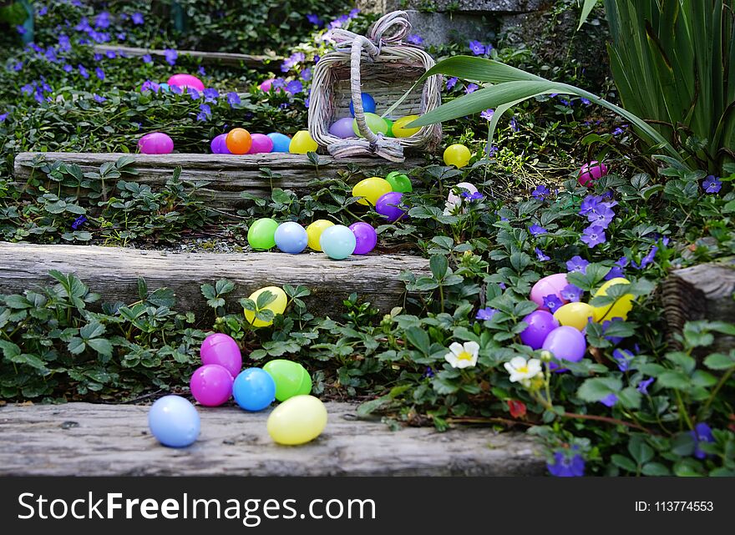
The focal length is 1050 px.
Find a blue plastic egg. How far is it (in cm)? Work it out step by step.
Location: (174, 421)
Endpoints: (155, 402), (193, 441)
Apparent span = √((193 - 155)² + (441 - 402)²) = 54 px
Physical span ≈ 5.0 cm
Depth = focal length × physical span / apparent span = 1050 × 5.0 / 54 = 97.2 cm
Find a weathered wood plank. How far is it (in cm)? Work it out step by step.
Location: (218, 169)
Endpoints: (14, 166), (418, 163)
Apparent span = √((418 - 14)² + (166 - 163)²) = 404 px
Physical span ≈ 54.0 cm
Depth = focal length × physical span / apparent span = 1050 × 54.0 / 404 = 140.3 cm
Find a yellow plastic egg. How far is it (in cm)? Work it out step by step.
Location: (297, 421)
Endpoints: (268, 433), (326, 408)
Apparent span = √((326 - 268)² + (433 - 408)²) = 63 px
Physical span ≈ 5.7 cm
Depth = focal length × physical span / apparent span = 1050 × 5.7 / 63 = 95.0 cm
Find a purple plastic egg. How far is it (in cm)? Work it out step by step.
Location: (565, 345)
Endpoints: (541, 345), (586, 344)
Apparent span = √((586 - 541)² + (345 - 344)²) = 45 px
Physical span ≈ 4.3 cm
Depth = focal length × physical span / apparent span = 1050 × 4.3 / 45 = 100.3 cm
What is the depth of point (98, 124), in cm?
157.4
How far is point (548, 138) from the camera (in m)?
1.476
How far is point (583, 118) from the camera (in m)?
1.517
